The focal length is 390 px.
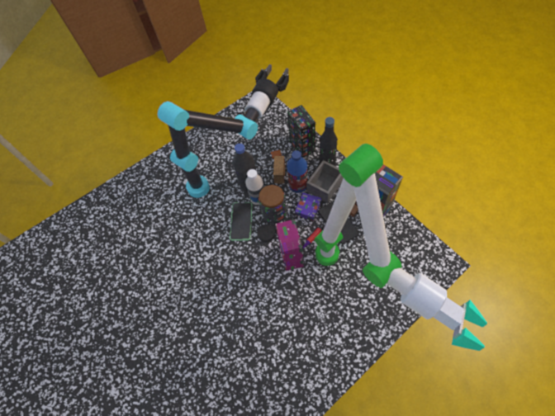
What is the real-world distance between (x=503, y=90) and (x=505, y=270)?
123.5 cm

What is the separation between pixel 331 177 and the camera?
54.11 inches

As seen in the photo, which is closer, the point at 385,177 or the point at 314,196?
the point at 385,177

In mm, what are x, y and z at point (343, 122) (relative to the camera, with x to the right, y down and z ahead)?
(403, -523, 2337)

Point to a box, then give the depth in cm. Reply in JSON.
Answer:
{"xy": [290, 244], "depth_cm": 109.0}

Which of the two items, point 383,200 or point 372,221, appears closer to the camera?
point 372,221

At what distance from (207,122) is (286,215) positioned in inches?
15.47

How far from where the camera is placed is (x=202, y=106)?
2481 millimetres

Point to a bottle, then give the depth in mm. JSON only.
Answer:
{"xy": [297, 172], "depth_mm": 1247}

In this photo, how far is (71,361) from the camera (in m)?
1.15

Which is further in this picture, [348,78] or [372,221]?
[348,78]

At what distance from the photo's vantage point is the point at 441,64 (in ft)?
8.25

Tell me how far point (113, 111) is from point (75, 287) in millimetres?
1573

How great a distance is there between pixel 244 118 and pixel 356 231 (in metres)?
0.52

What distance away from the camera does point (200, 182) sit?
133.8 centimetres

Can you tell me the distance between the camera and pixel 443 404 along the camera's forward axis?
1.57 metres

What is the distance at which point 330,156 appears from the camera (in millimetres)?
1323

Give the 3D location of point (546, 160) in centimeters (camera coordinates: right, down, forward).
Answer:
(153.0, -27.1, 209.7)

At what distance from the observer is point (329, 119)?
120.9cm
